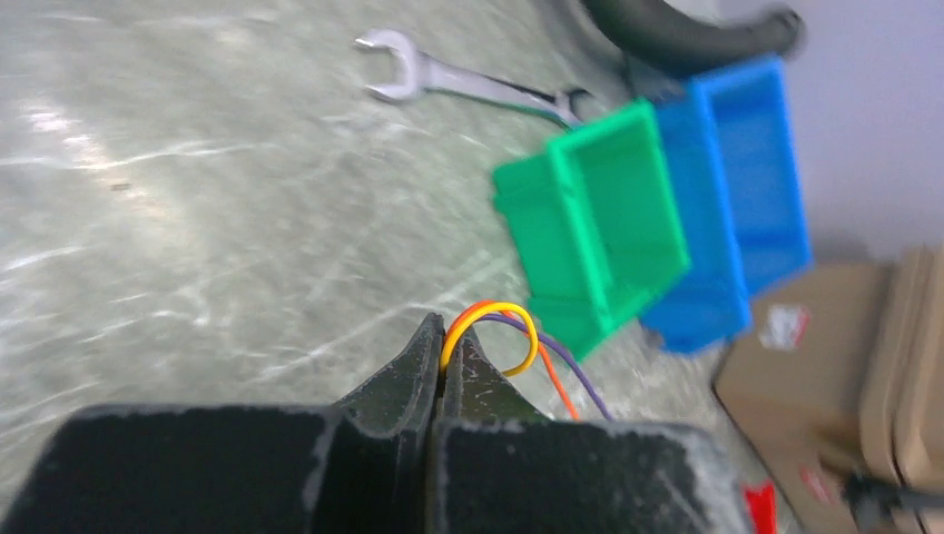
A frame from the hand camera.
real distance the green plastic bin near (595, 208) to the wrench near (428, 75)	194 millimeters
closer to camera (the wrench vs the green plastic bin)	the wrench
width (the green plastic bin)	131 millimeters
